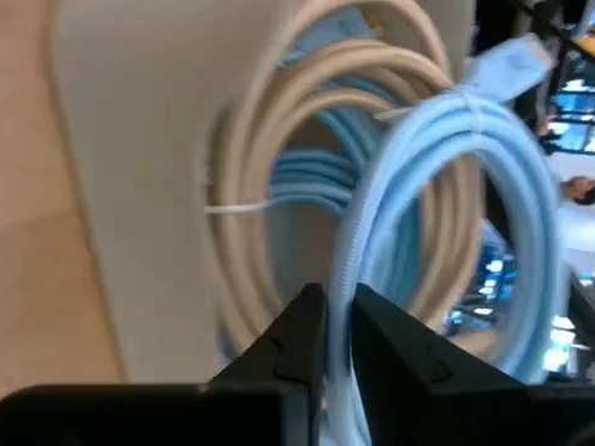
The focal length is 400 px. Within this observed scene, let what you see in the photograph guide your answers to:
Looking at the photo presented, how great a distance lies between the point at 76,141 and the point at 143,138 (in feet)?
0.07

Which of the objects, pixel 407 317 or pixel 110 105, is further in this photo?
pixel 110 105

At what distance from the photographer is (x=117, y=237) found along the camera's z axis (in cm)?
12.6

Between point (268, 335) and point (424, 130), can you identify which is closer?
point (268, 335)

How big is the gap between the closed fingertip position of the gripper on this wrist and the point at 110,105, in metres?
0.08

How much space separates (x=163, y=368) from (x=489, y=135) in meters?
0.14

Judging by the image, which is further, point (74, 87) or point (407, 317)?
point (74, 87)

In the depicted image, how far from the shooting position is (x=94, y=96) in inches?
4.39

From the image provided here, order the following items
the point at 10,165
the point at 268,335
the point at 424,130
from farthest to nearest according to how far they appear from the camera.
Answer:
1. the point at 424,130
2. the point at 10,165
3. the point at 268,335

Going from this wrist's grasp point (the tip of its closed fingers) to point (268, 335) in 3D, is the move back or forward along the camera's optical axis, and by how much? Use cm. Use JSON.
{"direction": "back", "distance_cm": 3.5}

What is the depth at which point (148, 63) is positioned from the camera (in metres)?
0.12

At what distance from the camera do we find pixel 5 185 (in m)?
0.10

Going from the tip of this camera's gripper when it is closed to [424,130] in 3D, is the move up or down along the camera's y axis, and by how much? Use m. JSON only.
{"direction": "up", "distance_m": 0.048}

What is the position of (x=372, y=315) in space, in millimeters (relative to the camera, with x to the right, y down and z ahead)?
(16, 19, 84)

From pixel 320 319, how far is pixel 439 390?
0.106 feet

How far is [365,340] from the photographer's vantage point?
0.280 feet

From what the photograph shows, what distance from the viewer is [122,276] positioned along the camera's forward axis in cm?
13.0

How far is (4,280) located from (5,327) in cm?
1.3

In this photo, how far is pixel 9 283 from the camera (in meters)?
0.10

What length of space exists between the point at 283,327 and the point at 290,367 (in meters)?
0.02

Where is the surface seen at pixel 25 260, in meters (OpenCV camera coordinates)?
(-0.072, 0.010, 0.104)

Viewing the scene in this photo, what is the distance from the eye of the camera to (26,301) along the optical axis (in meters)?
0.11

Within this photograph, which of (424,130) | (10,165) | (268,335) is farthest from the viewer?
(424,130)

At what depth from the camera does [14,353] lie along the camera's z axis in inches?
4.20

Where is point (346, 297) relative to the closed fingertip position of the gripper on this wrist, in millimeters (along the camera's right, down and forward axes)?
(3, -2, -10)

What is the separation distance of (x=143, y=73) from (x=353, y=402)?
4.44 inches

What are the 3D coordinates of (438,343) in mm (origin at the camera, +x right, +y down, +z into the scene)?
(25, 21, 71)
